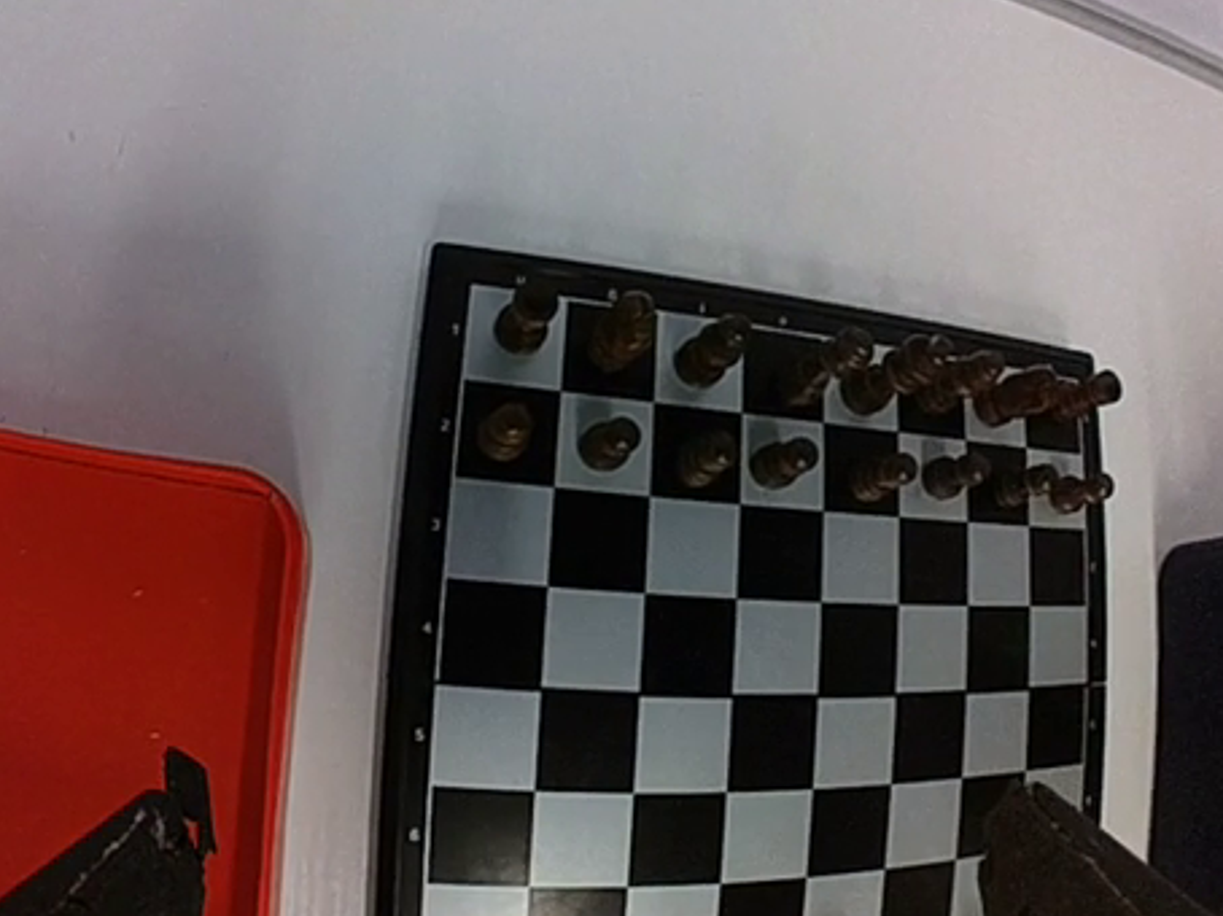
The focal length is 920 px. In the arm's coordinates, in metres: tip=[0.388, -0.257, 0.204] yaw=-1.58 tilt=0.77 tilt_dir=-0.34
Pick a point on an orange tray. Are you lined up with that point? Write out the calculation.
Orange tray: pixel (1, 615)
Going straight down, the gripper lands at: (415, 716)
Offset right in the image ≈ -0.137 m
Offset up in the image ≈ 0.022 m
Image right, in the arm's axes = (cos(yaw), sin(yaw)) = (cos(-1.58), sin(-1.58)) = (-0.009, -1.000)
Image up, in the arm's axes = (-sin(yaw), cos(yaw)) = (1.000, -0.009)
Move = offset right · image right + offset up · image up = -0.137 · (-0.009, -1.000) + 0.022 · (1.000, -0.009) = (0.023, 0.137) m
Target = tip + move = (0.388, -0.257) + (0.023, 0.137) = (0.411, -0.120) m
Length of the move = √(0.023² + 0.137²) = 0.139 m
Lined up (within 0.02 m)? 0.139 ≥ 0.02, so no
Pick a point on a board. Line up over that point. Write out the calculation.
Board: pixel (712, 731)
Going straight down, the gripper lands at: (415, 716)
Offset right in the image ≈ 0.095 m
Offset up in the image ≈ -0.006 m
Image right, in the arm's axes = (cos(yaw), sin(yaw)) = (cos(-1.58), sin(-1.58)) = (-0.009, -1.000)
Image up, in the arm's axes = (-sin(yaw), cos(yaw)) = (1.000, -0.009)
Move = offset right · image right + offset up · image up = 0.095 · (-0.009, -1.000) + (-0.006) · (1.000, -0.009) = (-0.007, -0.095) m
Target = tip + move = (0.388, -0.257) + (-0.007, -0.095) = (0.381, -0.352) m
Length of the move = √((-0.007)² + (-0.095)²) = 0.095 m
Lined up before moving (within 0.02 m)? 0.095 ≥ 0.02, so no
